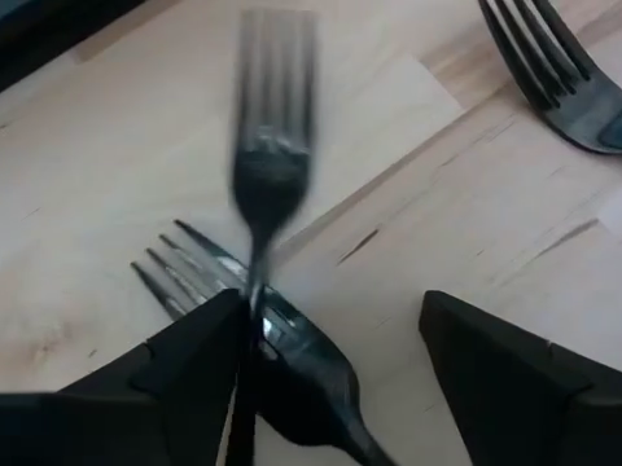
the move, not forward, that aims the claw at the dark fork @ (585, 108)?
57mm right and 51mm up.

